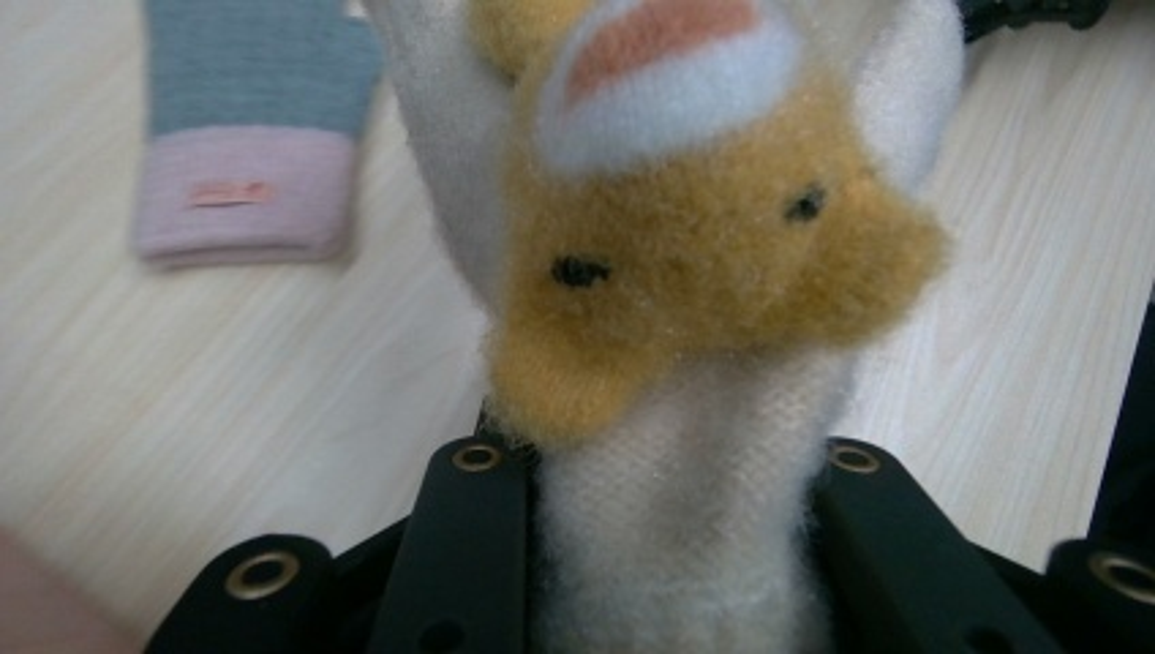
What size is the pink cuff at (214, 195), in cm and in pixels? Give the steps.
Real size ≈ 7.7 cm
Edges: (141, 198), (350, 191)
Size in pixels = √((350 − 141)² + (198 − 191)²) = 209 px
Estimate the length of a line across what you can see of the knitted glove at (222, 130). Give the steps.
Real size ≈ 8.3 cm
Edges: (150, 127), (357, 137)
Size in pixels = √((357 − 150)² + (137 − 127)²) = 207 px
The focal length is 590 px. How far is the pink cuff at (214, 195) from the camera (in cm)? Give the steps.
Depth = focal length × real size / size in pixels = 590 × 7.7 / 209 = 21.7 cm
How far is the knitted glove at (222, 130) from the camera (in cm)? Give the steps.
Depth = focal length × real size / size in pixels = 590 × 8.3 / 207 = 23.7 cm
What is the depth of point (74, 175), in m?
0.242
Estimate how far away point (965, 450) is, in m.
0.226
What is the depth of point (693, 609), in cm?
7.0
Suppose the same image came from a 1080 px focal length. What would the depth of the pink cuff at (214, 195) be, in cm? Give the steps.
Depth = focal length × real size / size in pixels = 1080 × 7.7 / 209 = 39.8 cm
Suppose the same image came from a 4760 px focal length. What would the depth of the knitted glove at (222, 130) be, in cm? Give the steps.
Depth = focal length × real size / size in pixels = 4760 × 8.3 / 207 = 190.9 cm
